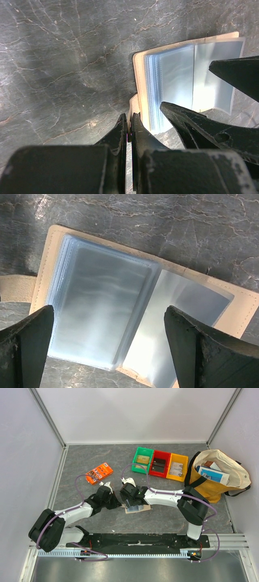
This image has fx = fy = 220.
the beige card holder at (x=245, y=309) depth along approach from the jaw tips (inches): 0.6
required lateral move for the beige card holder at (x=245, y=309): right
